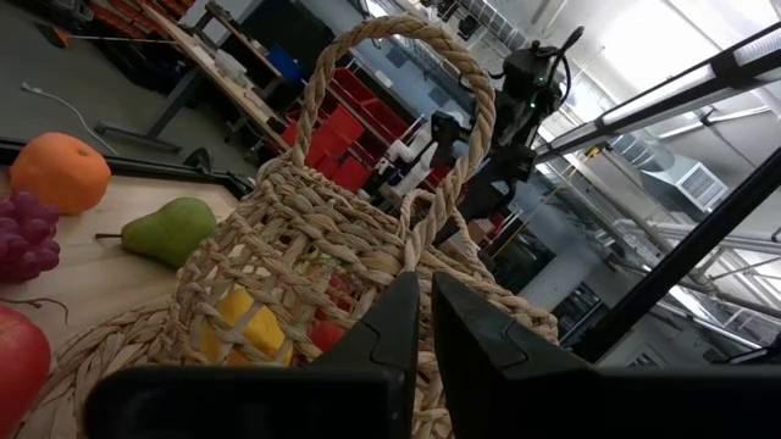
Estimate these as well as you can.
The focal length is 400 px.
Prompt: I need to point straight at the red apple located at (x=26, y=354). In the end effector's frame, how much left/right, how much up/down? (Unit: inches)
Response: Move the gripper 7.9 inches left and 3.1 inches down.

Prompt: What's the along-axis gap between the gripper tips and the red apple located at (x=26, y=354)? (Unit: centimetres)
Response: Estimated 7.0 centimetres.

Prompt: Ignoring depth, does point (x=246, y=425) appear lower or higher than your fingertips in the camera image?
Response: Point (x=246, y=425) is lower in the camera image.

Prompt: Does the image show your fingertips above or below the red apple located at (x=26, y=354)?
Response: The fingertips appear above the red apple located at (x=26, y=354) in the image.

